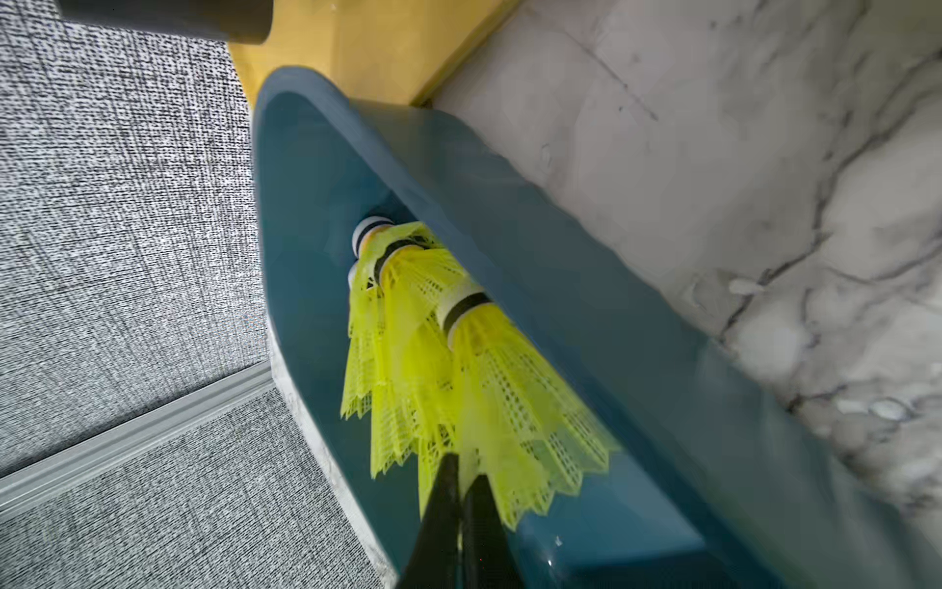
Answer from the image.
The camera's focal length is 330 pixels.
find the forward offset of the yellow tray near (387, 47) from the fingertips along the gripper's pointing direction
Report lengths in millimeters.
112 mm.
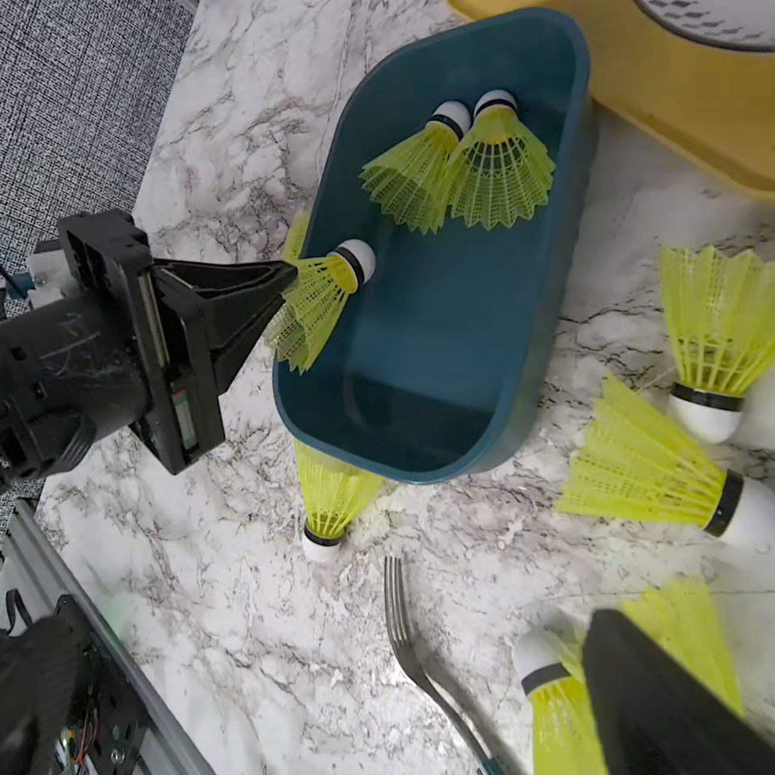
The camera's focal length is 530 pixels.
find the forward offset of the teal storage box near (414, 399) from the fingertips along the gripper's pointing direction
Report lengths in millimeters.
235 mm.
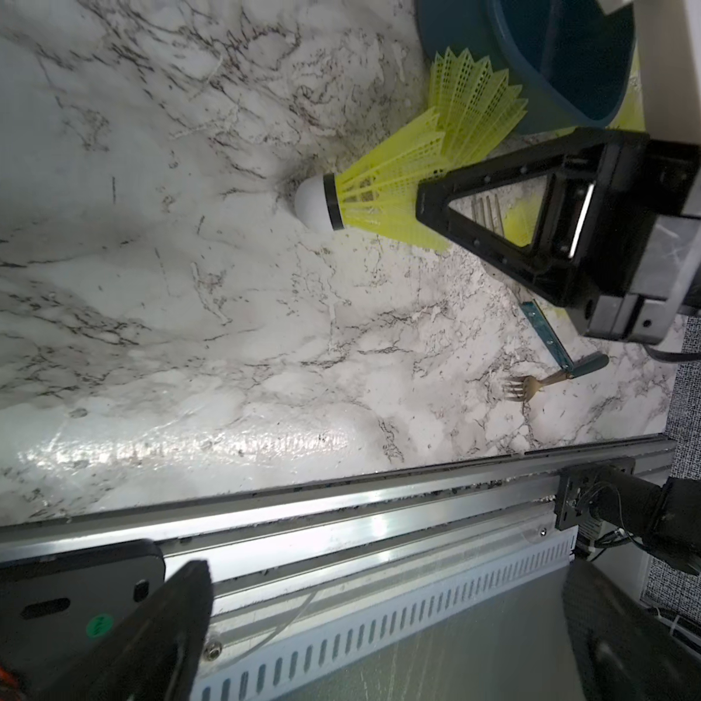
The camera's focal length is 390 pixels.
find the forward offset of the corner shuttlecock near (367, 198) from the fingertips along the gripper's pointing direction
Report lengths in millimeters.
150 mm.
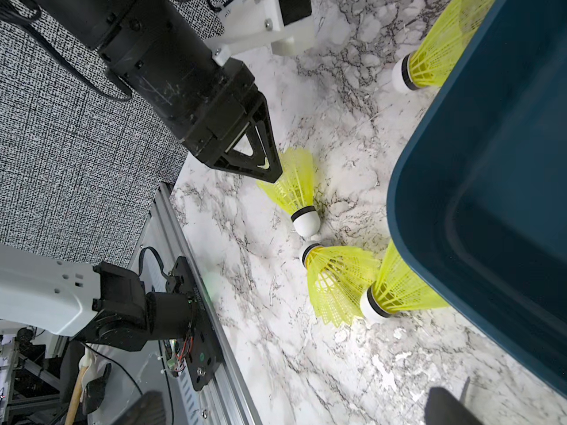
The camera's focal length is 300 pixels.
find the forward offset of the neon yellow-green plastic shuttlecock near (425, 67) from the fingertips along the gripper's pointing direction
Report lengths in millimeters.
179 mm.
